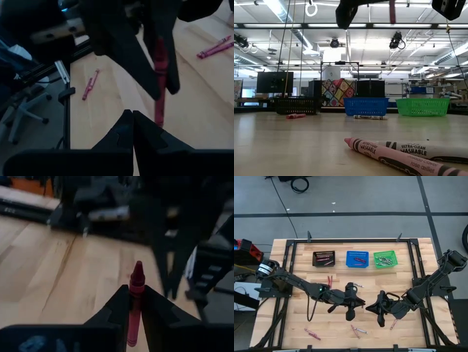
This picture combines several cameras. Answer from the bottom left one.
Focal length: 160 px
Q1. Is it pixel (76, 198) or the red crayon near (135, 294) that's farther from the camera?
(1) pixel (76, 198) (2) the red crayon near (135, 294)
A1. 1

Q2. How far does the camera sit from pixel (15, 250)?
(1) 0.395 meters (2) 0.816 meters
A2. 1

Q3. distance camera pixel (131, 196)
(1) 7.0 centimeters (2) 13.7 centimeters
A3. 2

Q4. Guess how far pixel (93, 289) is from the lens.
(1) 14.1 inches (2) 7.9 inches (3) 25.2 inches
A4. 1

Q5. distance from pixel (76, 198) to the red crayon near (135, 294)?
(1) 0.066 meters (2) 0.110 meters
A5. 2

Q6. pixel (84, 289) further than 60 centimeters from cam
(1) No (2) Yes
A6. 1

